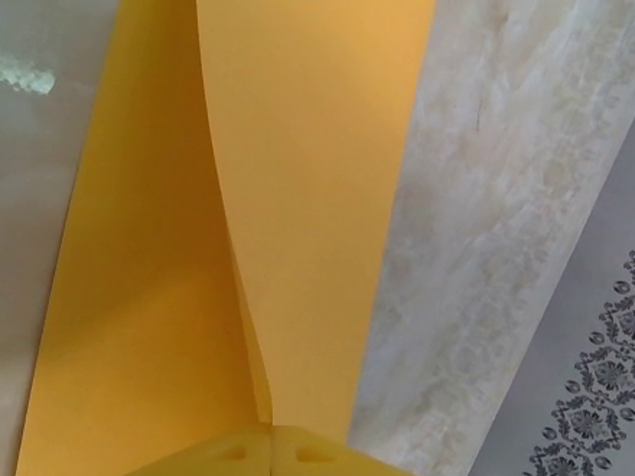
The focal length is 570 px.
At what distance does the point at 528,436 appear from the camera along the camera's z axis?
2.182 ft

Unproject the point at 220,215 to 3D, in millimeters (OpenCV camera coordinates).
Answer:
(-21, -5, 123)

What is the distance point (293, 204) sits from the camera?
14.5cm

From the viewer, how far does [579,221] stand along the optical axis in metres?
0.520

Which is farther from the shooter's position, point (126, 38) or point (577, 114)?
point (577, 114)

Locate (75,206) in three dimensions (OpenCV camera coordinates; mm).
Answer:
(-42, -5, 95)

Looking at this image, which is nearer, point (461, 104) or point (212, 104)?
point (212, 104)

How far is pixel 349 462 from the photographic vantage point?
0.077 meters

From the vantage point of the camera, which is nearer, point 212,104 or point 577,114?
point 212,104

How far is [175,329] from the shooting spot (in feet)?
0.401

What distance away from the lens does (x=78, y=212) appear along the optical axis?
95mm

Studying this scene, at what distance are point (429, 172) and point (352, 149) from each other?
62 millimetres

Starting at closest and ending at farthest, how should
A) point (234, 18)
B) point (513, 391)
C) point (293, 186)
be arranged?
point (234, 18) → point (293, 186) → point (513, 391)

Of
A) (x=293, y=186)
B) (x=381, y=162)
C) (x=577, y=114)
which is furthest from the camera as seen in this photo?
(x=577, y=114)

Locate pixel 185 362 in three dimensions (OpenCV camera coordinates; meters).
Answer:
(-0.030, 0.029, 0.128)

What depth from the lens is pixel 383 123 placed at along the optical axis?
6.56 inches

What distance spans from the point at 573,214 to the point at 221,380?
41.7 centimetres

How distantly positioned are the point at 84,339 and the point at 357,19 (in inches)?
3.79

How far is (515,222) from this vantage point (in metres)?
0.343

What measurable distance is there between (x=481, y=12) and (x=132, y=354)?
0.520 ft

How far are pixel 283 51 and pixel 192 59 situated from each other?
0.026m

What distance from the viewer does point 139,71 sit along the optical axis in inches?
3.74

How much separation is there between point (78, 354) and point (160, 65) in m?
0.056
